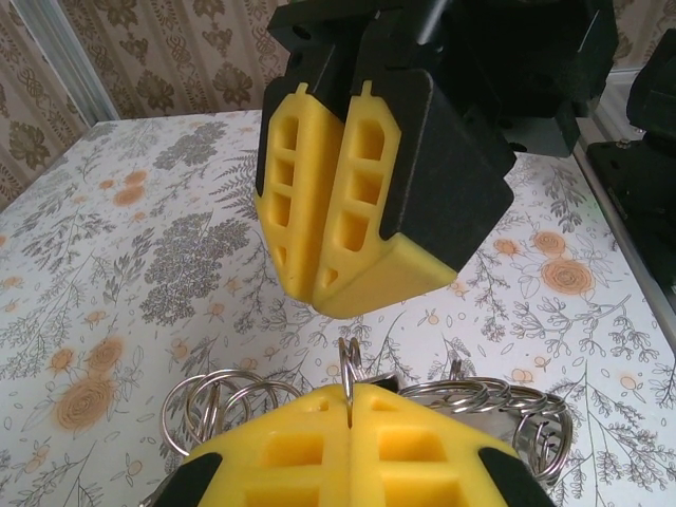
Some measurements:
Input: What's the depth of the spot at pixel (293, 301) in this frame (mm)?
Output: Its depth is about 362 mm.
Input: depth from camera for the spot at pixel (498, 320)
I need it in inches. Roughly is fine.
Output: I'd estimate 13 in.
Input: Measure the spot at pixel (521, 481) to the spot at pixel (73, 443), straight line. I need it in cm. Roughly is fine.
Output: I'd say 34 cm.
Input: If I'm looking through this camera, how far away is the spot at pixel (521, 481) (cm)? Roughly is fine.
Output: Roughly 6 cm.
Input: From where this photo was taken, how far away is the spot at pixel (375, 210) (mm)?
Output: Its depth is about 100 mm.
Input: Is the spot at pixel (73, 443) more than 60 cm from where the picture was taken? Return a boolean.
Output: False
